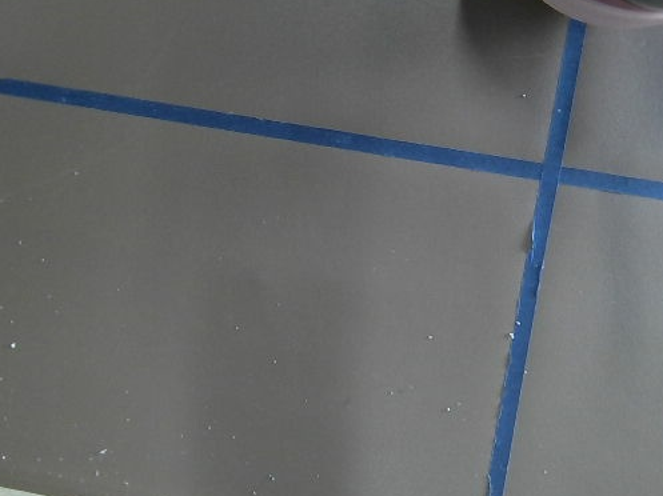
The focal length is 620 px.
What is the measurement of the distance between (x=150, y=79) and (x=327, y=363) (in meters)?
0.196

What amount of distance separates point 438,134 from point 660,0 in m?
0.131

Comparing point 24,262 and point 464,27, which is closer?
point 464,27

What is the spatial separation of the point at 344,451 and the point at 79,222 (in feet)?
0.678

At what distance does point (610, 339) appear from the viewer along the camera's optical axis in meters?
0.340

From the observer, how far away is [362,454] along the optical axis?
35.5cm

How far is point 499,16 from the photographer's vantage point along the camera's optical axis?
349mm

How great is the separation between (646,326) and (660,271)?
32mm

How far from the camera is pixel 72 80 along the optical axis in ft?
1.230

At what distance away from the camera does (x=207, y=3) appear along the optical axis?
0.367 metres

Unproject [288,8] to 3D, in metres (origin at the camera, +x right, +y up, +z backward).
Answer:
(-0.025, 0.139, -0.362)

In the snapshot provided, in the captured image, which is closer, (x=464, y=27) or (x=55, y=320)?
(x=464, y=27)

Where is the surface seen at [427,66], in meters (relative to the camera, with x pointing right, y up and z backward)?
(0.055, 0.104, -0.353)

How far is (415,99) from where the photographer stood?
0.353m

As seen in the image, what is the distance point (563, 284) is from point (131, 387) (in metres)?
0.258

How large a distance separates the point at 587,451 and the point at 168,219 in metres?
0.276

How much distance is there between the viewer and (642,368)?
0.338 meters

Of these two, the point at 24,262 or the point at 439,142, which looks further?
the point at 24,262

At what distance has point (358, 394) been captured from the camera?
35.6cm

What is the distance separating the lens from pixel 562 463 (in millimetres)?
343

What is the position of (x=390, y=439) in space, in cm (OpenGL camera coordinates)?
(3.4, -11.1, -35.3)
